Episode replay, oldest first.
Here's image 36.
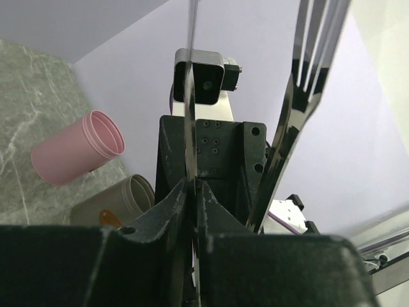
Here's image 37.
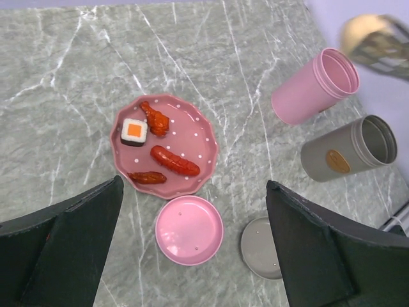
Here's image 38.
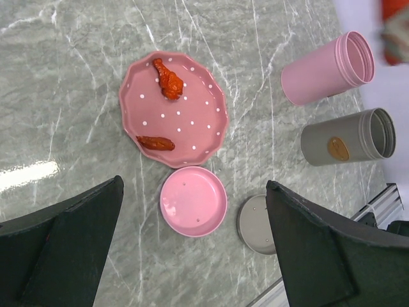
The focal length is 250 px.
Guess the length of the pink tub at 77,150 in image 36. 186mm
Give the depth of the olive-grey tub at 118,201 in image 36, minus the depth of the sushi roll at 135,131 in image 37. 78mm
